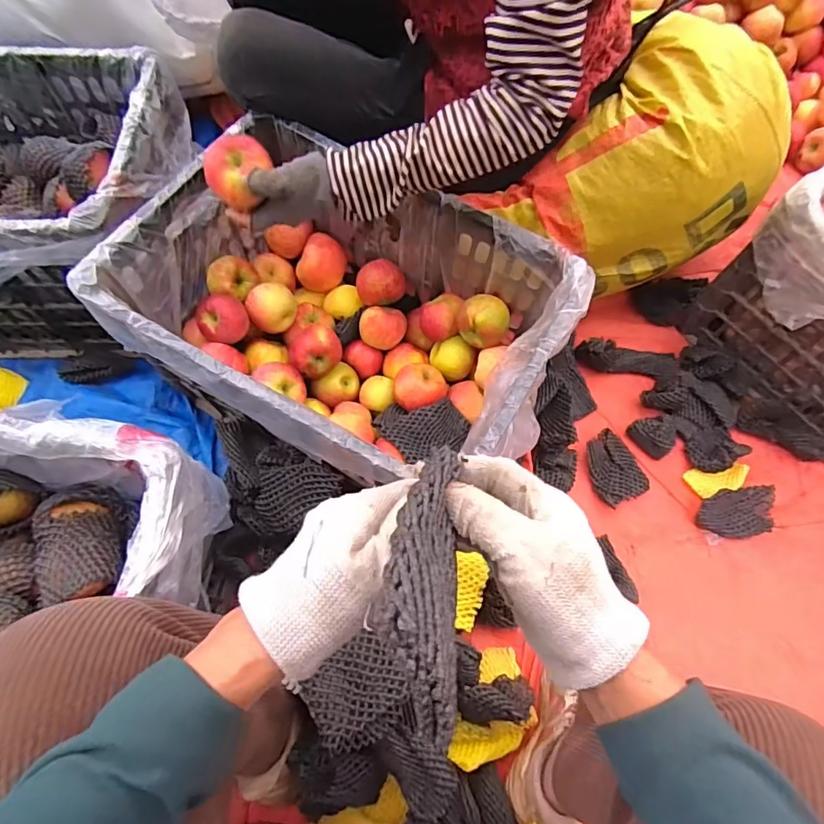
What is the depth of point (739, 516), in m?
0.752
